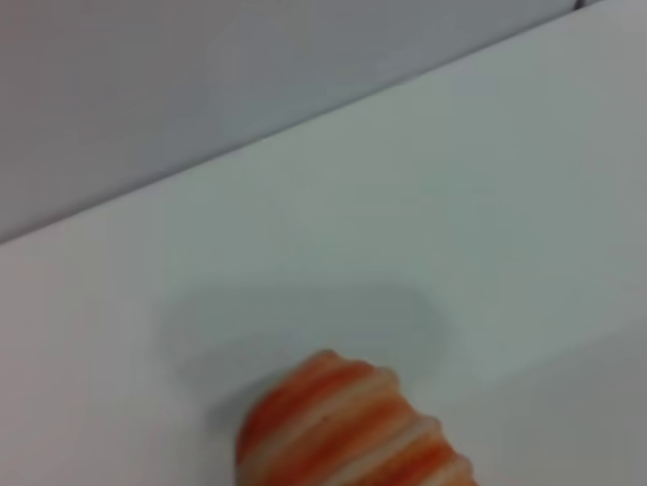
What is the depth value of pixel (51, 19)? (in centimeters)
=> 25.4 cm
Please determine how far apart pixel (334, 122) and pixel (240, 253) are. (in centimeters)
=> 7.3 cm
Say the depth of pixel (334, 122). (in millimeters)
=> 353 mm
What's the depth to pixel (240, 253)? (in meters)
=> 0.325 m
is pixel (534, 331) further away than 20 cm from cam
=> Yes
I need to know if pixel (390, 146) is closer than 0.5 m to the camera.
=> Yes
